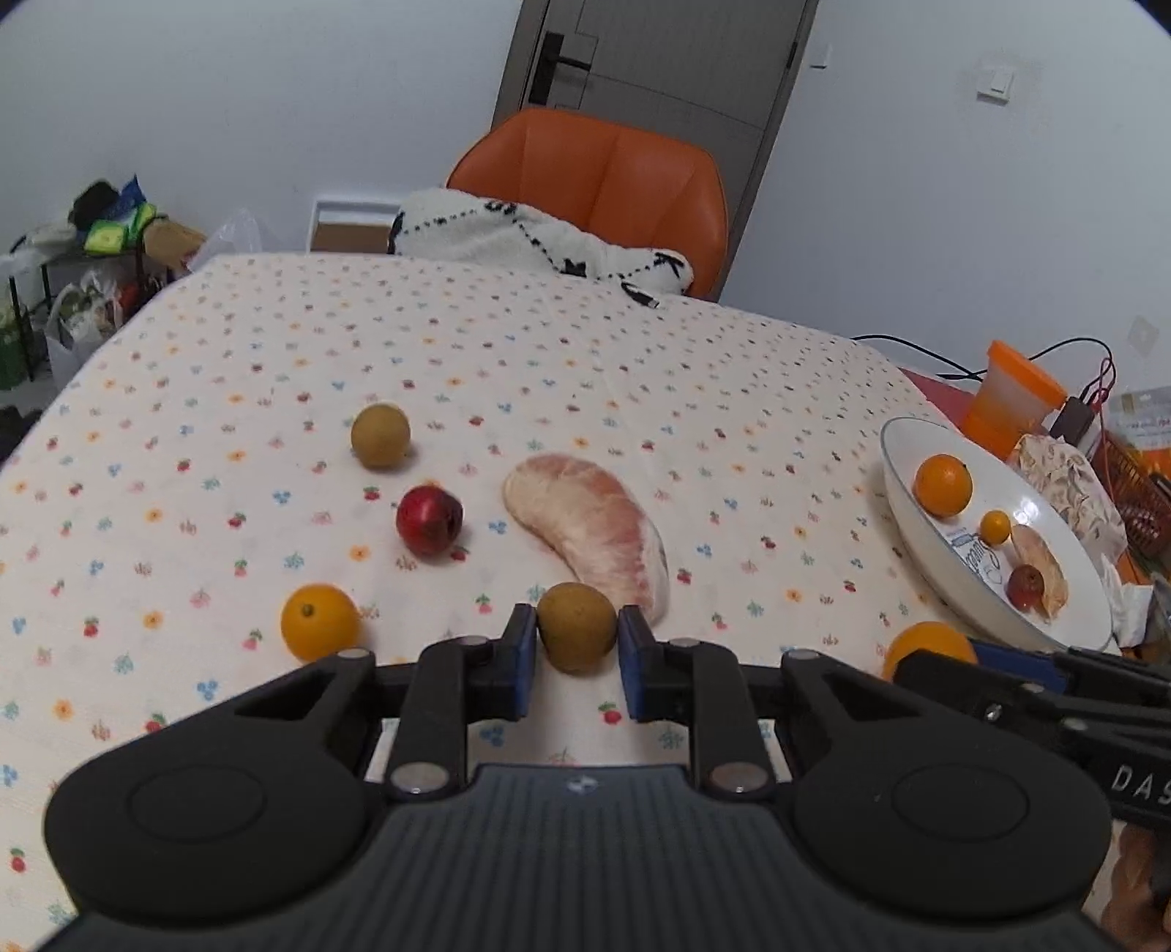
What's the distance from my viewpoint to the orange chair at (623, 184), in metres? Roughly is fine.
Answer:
The orange chair at (623, 184) sits about 0.82 metres away.
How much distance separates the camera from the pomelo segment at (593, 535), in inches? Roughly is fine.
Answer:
That's 8 inches.
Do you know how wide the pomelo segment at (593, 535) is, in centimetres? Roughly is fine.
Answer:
Maybe 4 centimetres.
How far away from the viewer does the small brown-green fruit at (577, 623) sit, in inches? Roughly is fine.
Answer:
Approximately 6 inches.
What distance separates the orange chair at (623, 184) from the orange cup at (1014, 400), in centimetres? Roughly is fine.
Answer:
69 centimetres or so.
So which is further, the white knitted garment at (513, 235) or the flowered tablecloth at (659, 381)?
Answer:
The farther one is the white knitted garment.
